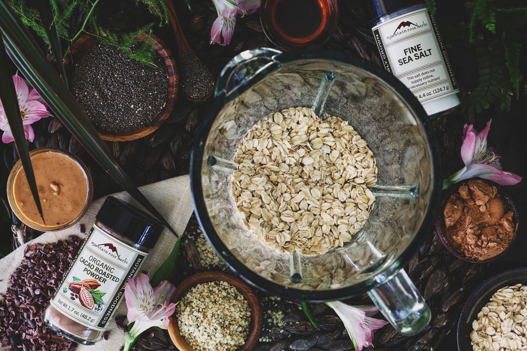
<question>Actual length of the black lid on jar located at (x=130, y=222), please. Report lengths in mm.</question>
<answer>48 millimeters.</answer>
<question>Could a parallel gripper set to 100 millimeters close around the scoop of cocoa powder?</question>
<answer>Yes.</answer>
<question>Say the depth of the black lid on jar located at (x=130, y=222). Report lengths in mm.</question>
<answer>518 millimeters.</answer>
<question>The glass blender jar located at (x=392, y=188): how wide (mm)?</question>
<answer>174 millimeters.</answer>
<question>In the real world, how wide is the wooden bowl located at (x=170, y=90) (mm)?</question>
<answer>90 millimeters.</answer>
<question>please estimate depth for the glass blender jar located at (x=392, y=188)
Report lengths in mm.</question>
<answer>511 millimeters.</answer>
